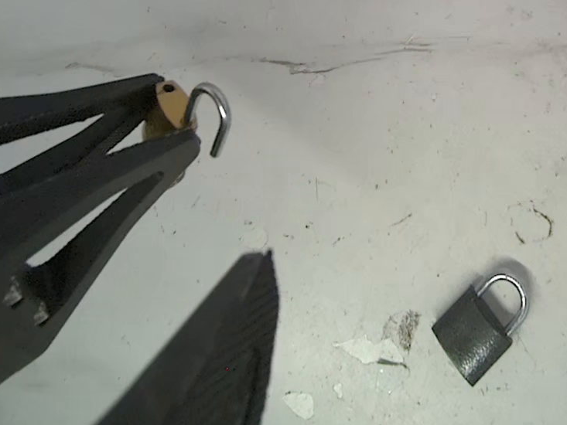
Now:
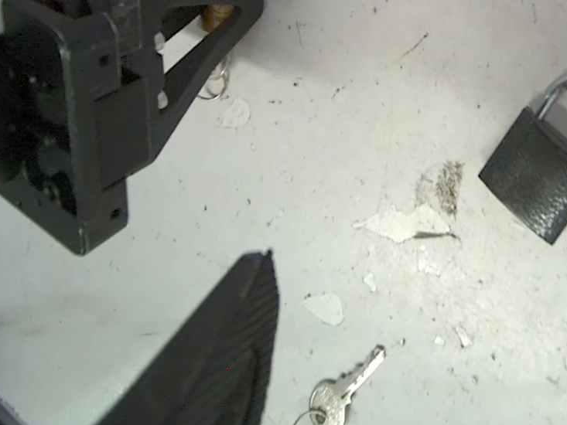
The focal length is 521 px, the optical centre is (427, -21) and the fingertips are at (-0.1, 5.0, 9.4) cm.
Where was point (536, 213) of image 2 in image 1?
[465, 362]
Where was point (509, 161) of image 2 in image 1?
[454, 323]
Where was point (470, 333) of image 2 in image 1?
out of view
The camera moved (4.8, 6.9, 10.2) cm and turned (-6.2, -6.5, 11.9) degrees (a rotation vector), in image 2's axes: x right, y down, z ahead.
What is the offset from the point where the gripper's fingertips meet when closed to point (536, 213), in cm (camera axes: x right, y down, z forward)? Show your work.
Match in image 1: (465, 362)
Lens distortion: small, but non-square pixels can throw off triangulation
Depth by eye ≈ 17.1 cm
Right of the camera ≈ 3.6 cm
Down from the camera ≈ 7.2 cm
Offset = (right, down, depth) - fingertips = (3.6, 7.2, 17.1) - (-0.1, 5.0, 9.4) = (3.7, 2.2, 7.7) cm
If I closed now, would that point be between the fingertips? no
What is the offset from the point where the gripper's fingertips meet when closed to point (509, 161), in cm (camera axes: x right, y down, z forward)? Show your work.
Match in image 1: (454, 323)
Lens distortion: small, but non-square pixels can throw off triangulation
Depth by eye ≈ 17.7 cm
Right of the camera ≈ 2.8 cm
Down from the camera ≈ 5.8 cm
Offset = (right, down, depth) - fingertips = (2.8, 5.8, 17.7) - (-0.1, 5.0, 9.4) = (2.9, 0.8, 8.3) cm
If I closed now, would that point be between the fingertips? no
